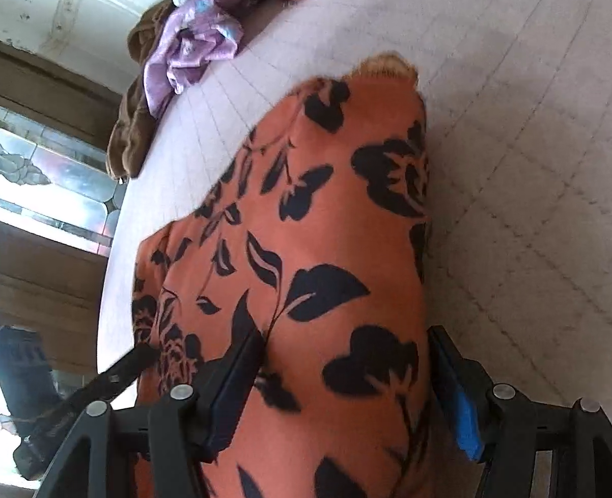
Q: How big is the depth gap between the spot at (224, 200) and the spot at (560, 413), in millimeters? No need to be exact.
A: ~113 millimetres
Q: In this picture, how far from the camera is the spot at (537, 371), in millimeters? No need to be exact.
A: ~94 millimetres
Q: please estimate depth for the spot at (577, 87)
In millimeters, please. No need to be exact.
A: ~103 millimetres
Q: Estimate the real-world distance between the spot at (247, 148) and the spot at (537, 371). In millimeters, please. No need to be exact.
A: ~174 millimetres
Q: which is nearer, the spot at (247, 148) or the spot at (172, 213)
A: The spot at (247, 148)
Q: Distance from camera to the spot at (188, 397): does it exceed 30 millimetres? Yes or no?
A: Yes
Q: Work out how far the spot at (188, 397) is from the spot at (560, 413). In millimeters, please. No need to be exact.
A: ~104 millimetres
